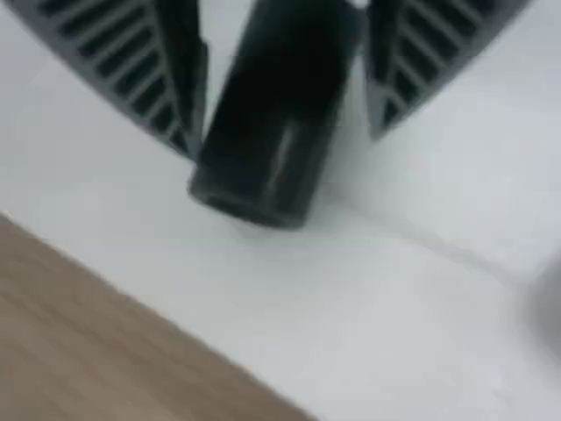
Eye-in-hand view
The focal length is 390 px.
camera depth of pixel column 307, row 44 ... 0.098 meters.
